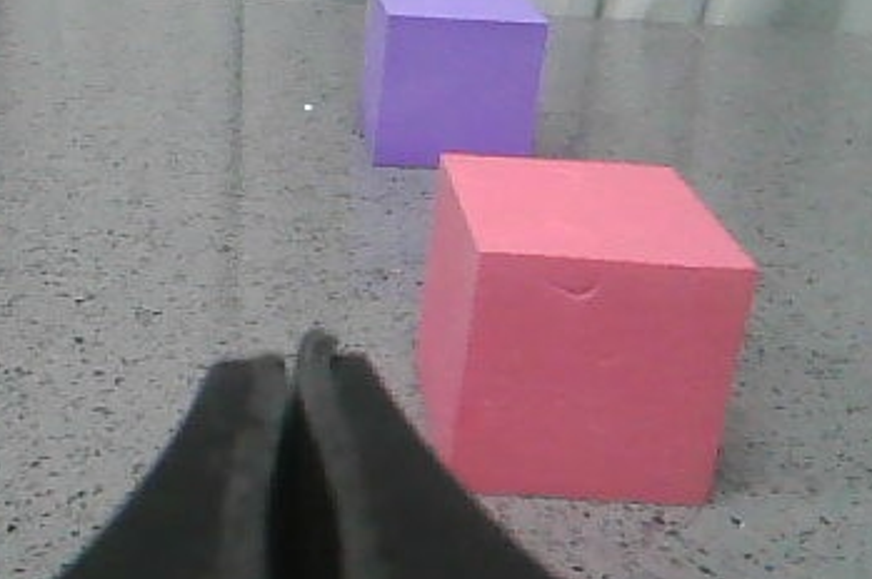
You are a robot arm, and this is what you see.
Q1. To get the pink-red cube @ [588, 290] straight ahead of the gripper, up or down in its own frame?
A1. down

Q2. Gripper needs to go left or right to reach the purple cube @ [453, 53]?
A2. right

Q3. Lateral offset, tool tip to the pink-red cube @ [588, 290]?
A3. right 0.067 metres

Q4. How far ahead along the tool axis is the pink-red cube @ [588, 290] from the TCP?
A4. 0.139 metres

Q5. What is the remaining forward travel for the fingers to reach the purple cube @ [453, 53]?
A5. 0.346 metres

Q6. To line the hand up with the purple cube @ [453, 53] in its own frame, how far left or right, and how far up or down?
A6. right 0.067 metres, down 0.052 metres

